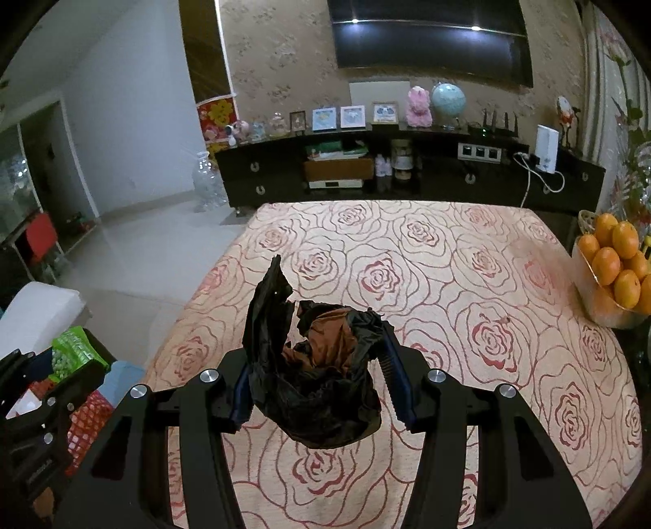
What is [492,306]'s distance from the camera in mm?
260

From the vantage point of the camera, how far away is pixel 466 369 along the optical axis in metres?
0.207

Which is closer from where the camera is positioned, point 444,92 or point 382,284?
point 382,284

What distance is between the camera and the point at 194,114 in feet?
4.885

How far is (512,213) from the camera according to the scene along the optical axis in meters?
0.423

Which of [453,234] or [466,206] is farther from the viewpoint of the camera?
[466,206]

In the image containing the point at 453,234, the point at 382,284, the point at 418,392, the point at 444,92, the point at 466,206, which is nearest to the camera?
the point at 418,392

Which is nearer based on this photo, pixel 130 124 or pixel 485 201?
pixel 485 201

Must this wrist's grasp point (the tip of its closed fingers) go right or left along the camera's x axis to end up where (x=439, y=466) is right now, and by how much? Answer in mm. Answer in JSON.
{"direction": "right", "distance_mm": 26}

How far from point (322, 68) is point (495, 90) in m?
1.118

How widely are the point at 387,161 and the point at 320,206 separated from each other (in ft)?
3.256

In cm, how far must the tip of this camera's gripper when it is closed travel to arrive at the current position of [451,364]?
16.6

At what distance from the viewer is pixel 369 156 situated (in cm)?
119.9

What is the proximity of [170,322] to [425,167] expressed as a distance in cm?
131.0

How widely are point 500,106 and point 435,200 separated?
3.001 feet

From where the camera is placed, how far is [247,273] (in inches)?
14.73

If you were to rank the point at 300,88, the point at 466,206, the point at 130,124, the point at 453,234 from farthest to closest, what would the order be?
the point at 130,124 → the point at 300,88 → the point at 466,206 → the point at 453,234

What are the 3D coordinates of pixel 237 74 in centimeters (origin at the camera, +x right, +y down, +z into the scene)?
(-59.5, -133.4, 127.2)

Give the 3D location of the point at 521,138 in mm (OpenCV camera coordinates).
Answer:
(1100, -723, 933)

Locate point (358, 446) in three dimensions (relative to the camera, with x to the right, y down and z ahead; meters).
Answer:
(0.029, 0.149, 0.171)

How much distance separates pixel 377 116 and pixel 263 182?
0.705 metres

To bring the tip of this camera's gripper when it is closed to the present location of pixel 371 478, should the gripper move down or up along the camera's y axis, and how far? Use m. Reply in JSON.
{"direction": "down", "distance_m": 0.131}

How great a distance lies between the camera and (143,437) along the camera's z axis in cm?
4.3

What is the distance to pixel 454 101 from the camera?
91.5cm

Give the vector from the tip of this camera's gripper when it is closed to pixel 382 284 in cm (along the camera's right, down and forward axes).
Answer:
(7.5, -1.6, 19.0)

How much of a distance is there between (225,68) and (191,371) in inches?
73.72

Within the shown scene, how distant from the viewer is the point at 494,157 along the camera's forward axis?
0.925 metres
